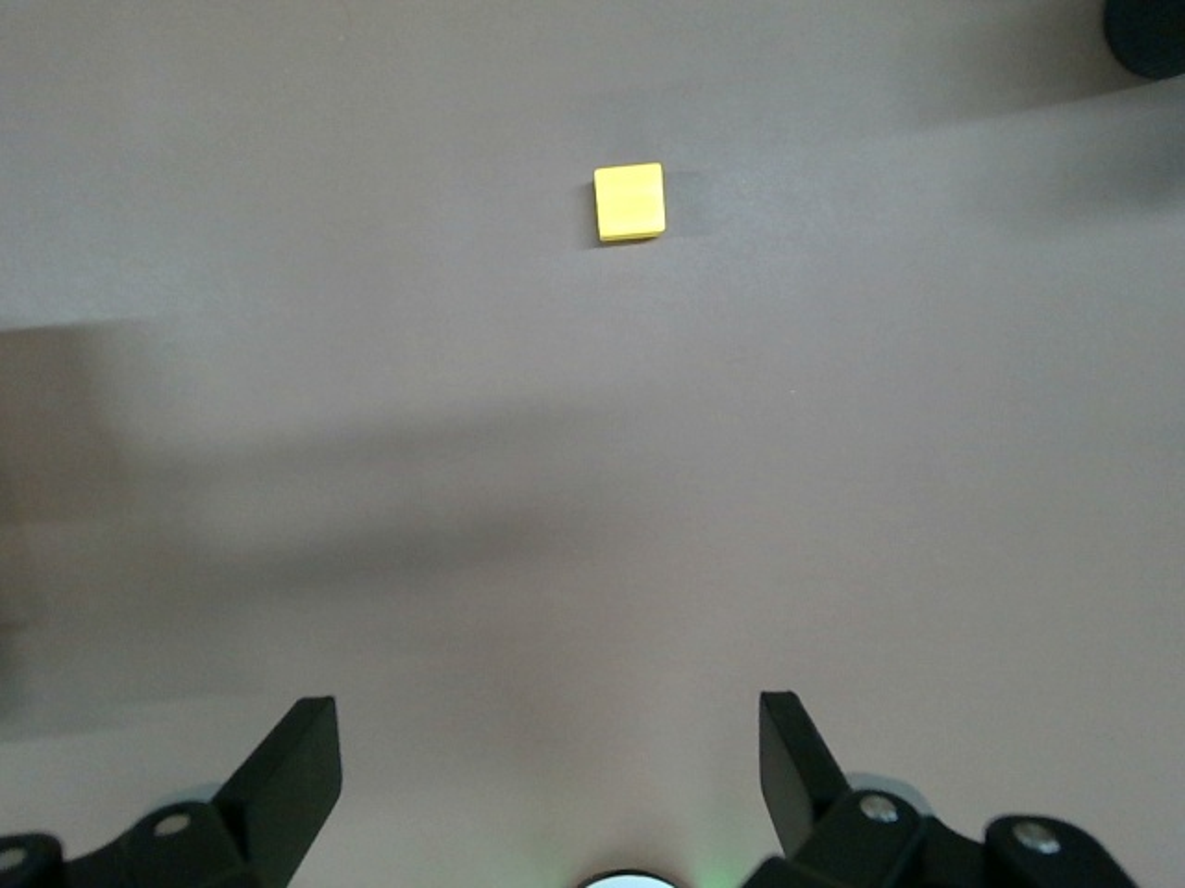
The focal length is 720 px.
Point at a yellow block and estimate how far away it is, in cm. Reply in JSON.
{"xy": [632, 211], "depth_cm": 52.3}
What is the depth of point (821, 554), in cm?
62.6
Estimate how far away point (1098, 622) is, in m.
0.635
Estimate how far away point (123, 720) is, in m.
0.670
